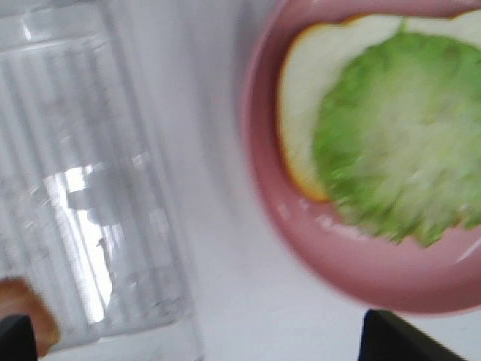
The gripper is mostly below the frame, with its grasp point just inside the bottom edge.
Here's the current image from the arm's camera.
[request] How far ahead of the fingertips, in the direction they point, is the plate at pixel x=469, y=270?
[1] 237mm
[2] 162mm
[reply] [2]
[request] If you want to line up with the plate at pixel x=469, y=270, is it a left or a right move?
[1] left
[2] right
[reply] [2]
